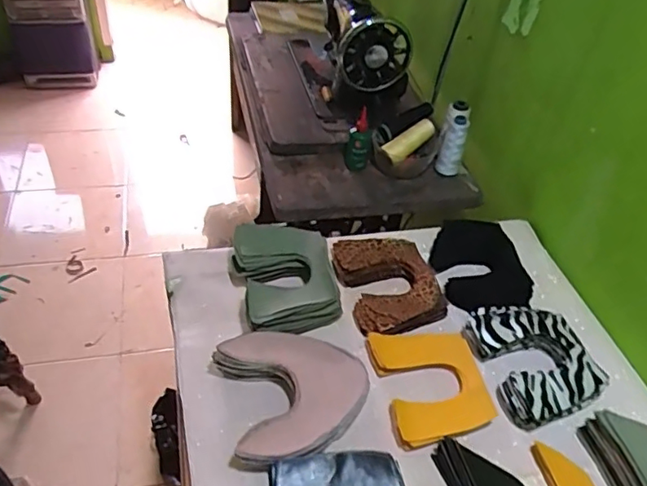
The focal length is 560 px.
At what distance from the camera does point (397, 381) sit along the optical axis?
2.452 ft

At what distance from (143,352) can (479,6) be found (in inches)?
49.04

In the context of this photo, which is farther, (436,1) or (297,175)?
(436,1)

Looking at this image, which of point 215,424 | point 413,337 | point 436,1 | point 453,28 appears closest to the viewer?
point 215,424

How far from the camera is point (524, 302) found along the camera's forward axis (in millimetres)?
818

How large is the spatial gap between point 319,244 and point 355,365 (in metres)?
0.200

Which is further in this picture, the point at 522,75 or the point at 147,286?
the point at 147,286

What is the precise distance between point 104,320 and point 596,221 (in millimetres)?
1398

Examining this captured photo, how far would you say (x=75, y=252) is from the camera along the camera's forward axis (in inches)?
76.02

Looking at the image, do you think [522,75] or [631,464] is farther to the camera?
[522,75]

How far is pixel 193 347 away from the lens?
29.59 inches

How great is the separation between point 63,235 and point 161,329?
29.42 inches

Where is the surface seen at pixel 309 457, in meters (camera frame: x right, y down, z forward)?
(-0.016, 0.234, 0.612)

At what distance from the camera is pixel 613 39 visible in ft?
2.640

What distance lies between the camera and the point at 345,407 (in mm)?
646

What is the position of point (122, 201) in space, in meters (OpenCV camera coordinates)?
(-0.795, -0.162, 2.201)

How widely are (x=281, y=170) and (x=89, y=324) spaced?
0.987 metres

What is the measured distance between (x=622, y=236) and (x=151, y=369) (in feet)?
4.084

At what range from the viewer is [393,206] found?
103.5cm

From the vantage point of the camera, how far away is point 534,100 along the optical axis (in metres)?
1.003

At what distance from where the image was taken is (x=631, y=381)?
793 millimetres

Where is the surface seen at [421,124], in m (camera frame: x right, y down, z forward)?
(0.185, -0.225, 1.091)

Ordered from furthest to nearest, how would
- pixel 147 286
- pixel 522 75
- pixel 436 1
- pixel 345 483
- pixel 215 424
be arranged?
1. pixel 147 286
2. pixel 436 1
3. pixel 522 75
4. pixel 215 424
5. pixel 345 483
